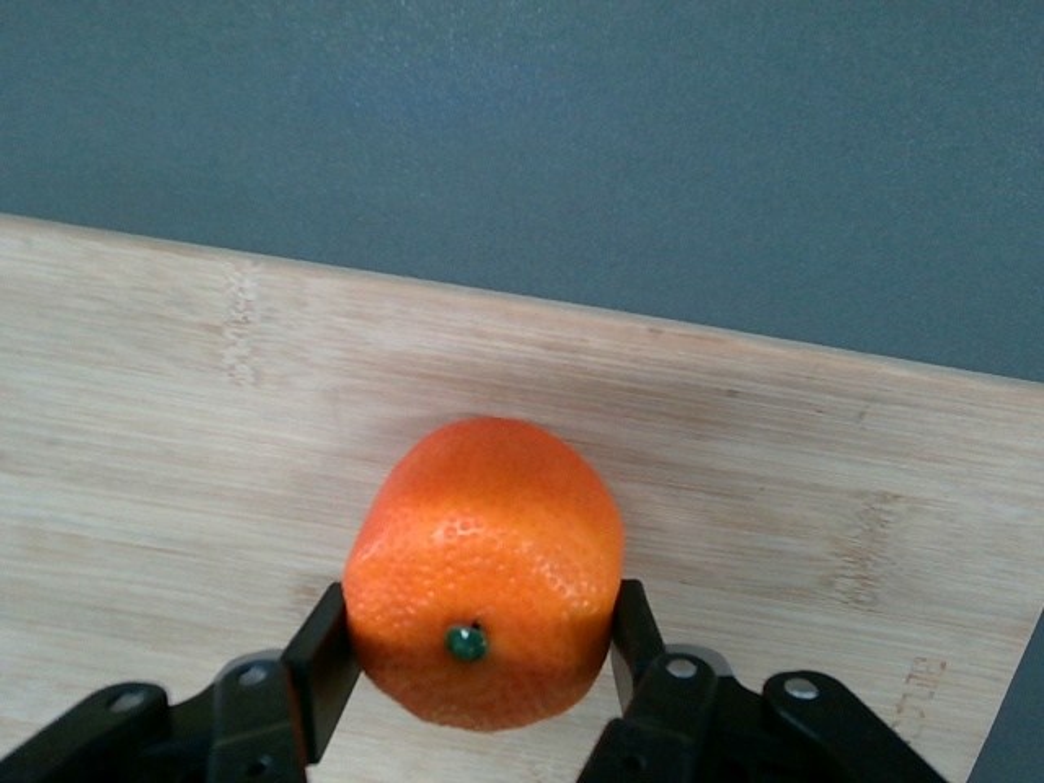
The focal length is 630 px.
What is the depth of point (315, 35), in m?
0.165
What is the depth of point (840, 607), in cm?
18.5
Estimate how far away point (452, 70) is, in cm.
16.6
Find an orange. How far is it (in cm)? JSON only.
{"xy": [483, 566], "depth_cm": 12.9}
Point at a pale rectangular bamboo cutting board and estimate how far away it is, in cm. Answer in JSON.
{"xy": [212, 408], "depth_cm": 17.9}
